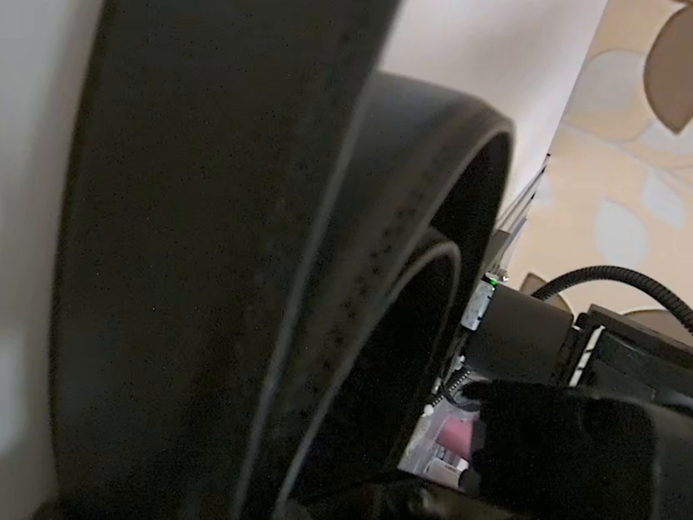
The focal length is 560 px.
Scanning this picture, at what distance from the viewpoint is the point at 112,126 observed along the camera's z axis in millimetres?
59

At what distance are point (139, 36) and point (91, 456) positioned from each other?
0.178 ft

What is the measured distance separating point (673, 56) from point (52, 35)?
2.226 feet

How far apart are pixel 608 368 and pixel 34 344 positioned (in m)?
0.401

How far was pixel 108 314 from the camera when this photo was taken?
0.216 feet

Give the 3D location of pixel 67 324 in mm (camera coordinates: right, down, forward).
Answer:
(-37, 8, 68)

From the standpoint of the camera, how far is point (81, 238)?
6.3cm

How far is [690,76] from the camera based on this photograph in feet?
2.069

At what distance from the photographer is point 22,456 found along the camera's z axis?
0.246 ft

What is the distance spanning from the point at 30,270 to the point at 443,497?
9.5 cm

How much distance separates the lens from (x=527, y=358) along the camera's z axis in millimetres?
436

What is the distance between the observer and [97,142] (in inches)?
2.36

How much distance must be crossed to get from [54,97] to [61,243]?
1.8cm

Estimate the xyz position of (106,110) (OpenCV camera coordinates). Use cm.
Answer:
(-2.7, -1.6, 5.9)

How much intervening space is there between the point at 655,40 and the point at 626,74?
3.5cm

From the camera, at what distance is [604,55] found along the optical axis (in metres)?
0.645

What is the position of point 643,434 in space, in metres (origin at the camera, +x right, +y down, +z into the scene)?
(0.054, 0.031, 0.135)

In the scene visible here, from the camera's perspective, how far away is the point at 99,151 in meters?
0.060
